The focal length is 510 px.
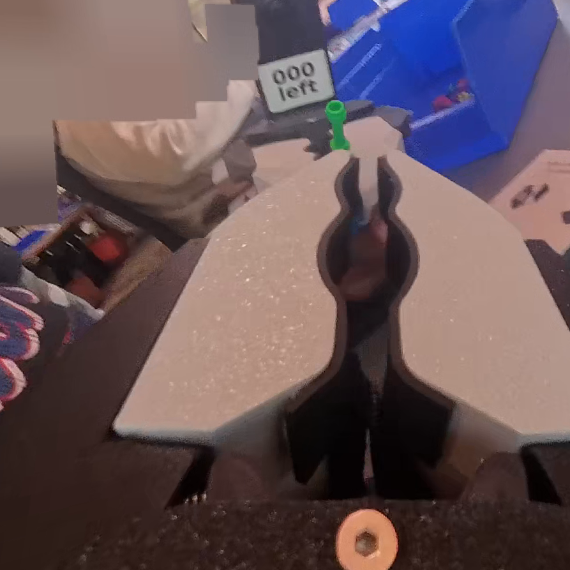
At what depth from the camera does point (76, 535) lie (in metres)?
0.065

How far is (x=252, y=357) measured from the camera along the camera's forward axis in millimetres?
78

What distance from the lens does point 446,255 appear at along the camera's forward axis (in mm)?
89

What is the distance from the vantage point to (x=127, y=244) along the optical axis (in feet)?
17.215

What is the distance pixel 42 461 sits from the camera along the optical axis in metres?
0.071

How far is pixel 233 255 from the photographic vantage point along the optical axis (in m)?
0.095

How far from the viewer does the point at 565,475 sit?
0.198 feet
